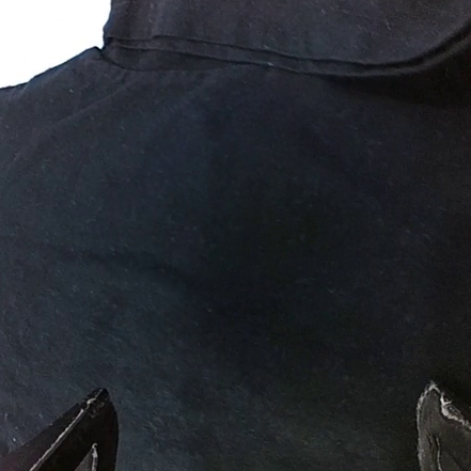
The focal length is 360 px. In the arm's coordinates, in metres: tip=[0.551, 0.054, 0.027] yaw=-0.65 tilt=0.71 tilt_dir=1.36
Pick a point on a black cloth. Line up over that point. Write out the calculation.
Black cloth: at (308, 199)
Going straight down, the gripper lands at: (283, 395)
Gap right in the picture ≈ 0.011 m
Gap up in the picture ≈ 0.063 m
Picture right, in the arm's axes = (cos(yaw), sin(yaw)) = (cos(-0.65), sin(-0.65)) = (0.796, -0.605)
Picture up, in the arm's axes = (-sin(yaw), cos(yaw)) = (0.605, 0.796)
Move = gap right × picture right + gap up × picture up = 0.011 × (0.796, -0.605) + 0.063 × (0.605, 0.796) = (0.047, 0.043) m
Target = tip + move = (0.551, 0.054) + (0.047, 0.043) = (0.598, 0.097) m
Length of the move = √(0.047² + 0.043²) = 0.064 m
Already lined up (within 0.02 m)? 0.064 ≥ 0.02, so no
